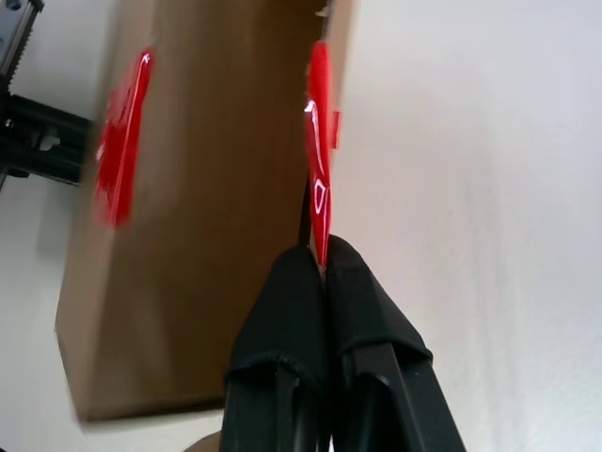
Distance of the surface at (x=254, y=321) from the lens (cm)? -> 6.3 cm or so.
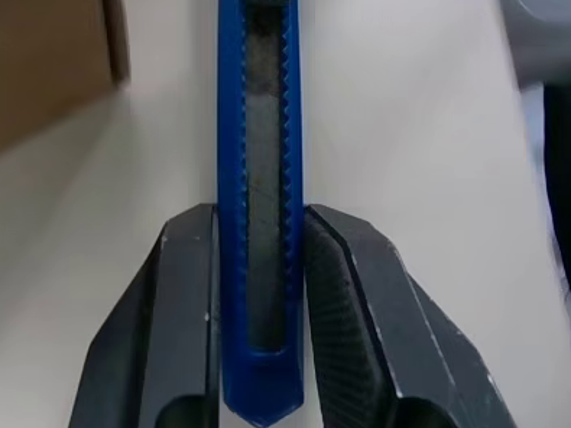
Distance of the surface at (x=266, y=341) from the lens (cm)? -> 9.3 cm or so.
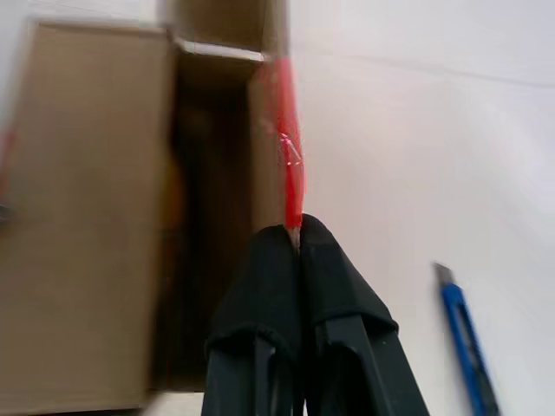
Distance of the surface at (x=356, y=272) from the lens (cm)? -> 6.8 cm or so.
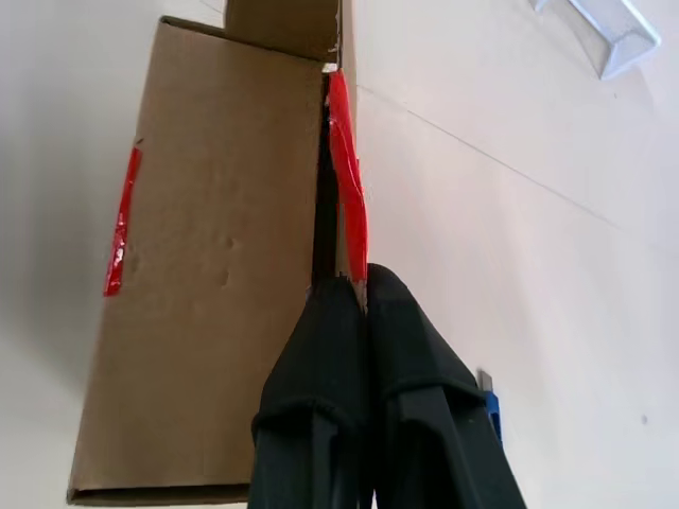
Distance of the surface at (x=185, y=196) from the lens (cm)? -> 11.8 cm or so.
